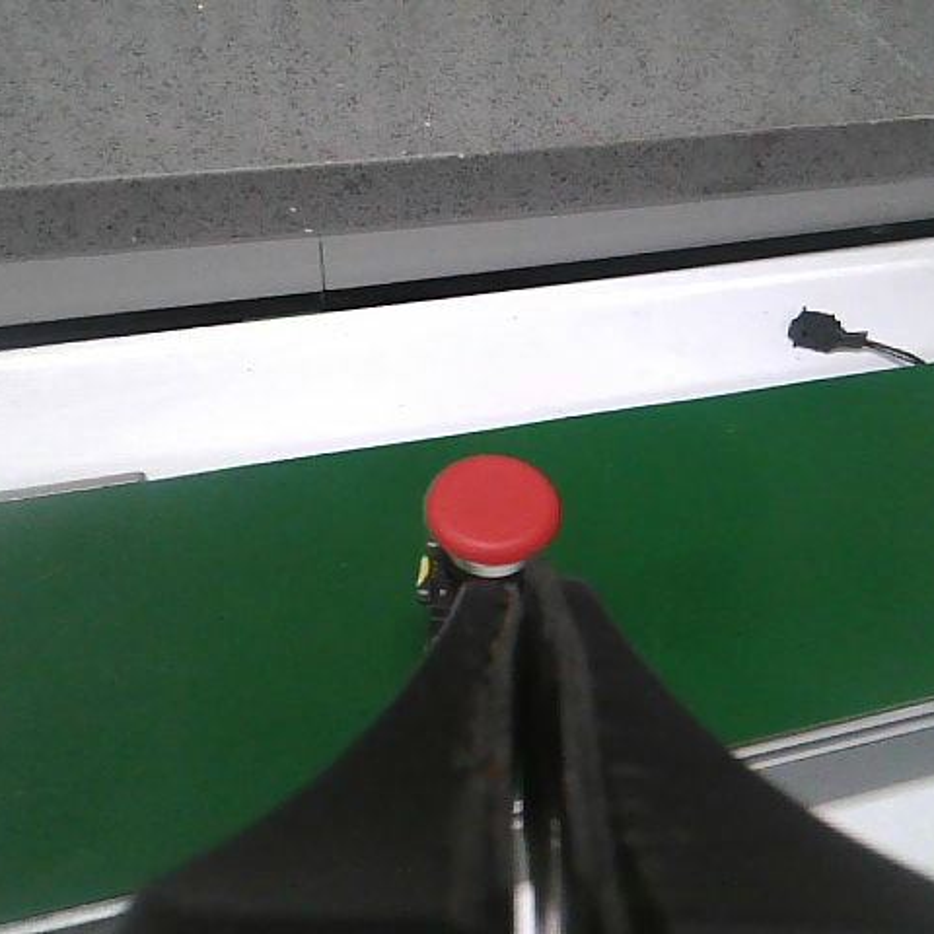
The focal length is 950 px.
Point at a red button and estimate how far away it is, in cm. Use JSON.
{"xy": [491, 506], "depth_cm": 25.0}
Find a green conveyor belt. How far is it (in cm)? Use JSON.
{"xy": [133, 662], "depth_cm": 31.0}
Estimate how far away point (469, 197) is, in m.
0.51
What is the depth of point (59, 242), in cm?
46.4
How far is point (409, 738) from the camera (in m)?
0.08
